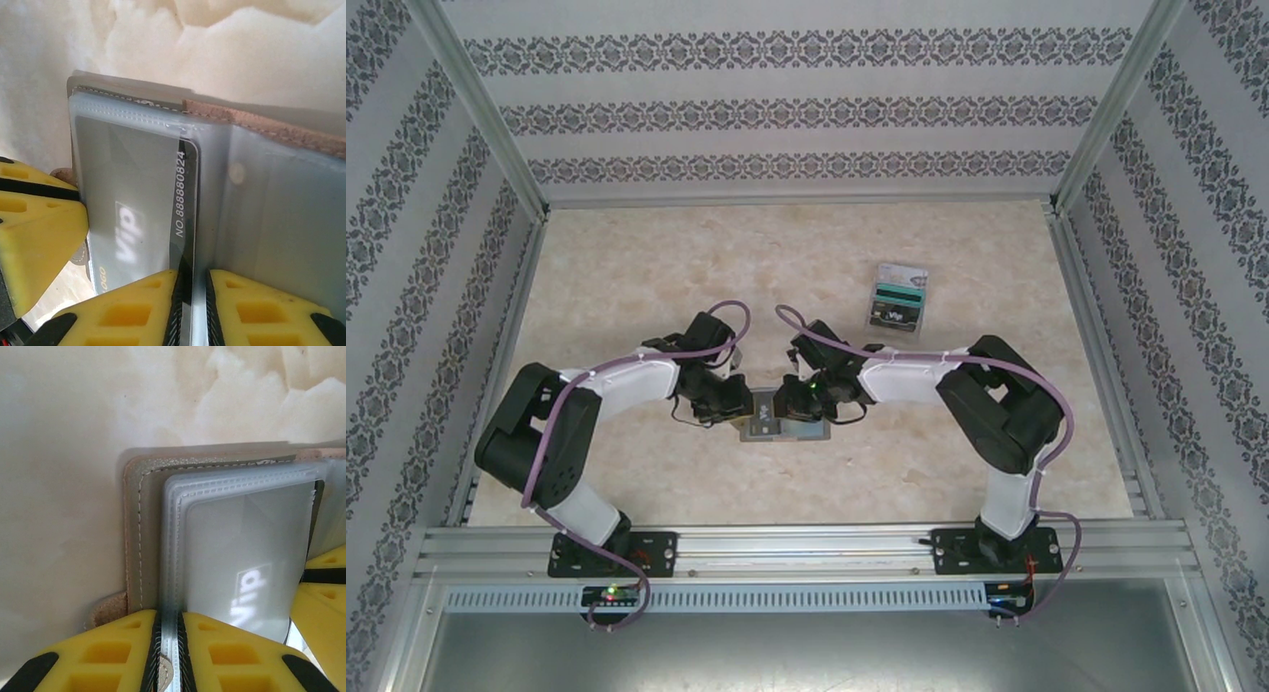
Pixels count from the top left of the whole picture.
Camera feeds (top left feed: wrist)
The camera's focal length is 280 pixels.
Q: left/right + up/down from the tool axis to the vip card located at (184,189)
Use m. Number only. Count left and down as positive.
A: (0.003, -0.035)
